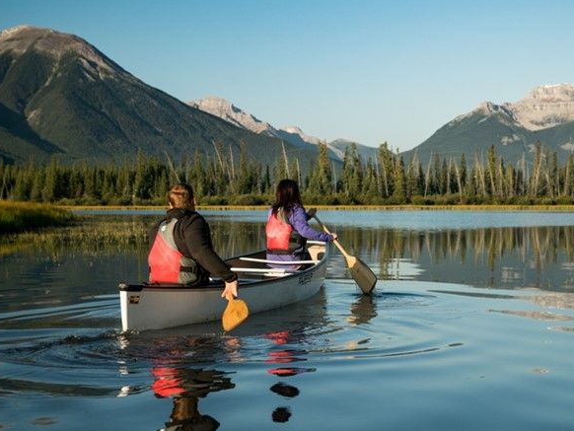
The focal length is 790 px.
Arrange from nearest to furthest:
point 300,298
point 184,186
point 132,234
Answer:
point 184,186, point 300,298, point 132,234

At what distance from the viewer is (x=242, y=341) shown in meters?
11.5

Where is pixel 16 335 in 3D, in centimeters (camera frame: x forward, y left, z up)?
(1191, 409, -182)

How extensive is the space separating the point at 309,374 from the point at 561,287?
434 inches

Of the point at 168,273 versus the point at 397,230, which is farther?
the point at 397,230

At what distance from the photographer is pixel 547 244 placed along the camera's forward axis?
33.0m

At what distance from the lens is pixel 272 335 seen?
1213cm

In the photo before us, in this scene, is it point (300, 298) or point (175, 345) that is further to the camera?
point (300, 298)

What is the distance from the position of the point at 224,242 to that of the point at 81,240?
20.6 feet

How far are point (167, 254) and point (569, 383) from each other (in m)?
5.81

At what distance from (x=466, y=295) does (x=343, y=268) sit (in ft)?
23.2

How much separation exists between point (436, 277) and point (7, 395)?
14.4 metres

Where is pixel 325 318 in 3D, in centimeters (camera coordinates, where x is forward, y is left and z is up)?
(1424, -70, -185)

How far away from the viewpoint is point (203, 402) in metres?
8.02

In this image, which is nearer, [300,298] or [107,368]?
[107,368]

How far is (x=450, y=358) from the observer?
10.4 meters

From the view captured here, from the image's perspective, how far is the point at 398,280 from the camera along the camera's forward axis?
66.7ft

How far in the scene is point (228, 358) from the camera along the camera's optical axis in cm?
1025

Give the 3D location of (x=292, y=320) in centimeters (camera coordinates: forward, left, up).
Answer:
(1389, -10, -184)

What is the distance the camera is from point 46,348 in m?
10.8

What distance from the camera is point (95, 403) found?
7.95 m

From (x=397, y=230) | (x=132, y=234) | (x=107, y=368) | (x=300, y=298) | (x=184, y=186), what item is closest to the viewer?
(x=107, y=368)

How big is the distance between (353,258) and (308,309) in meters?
3.03
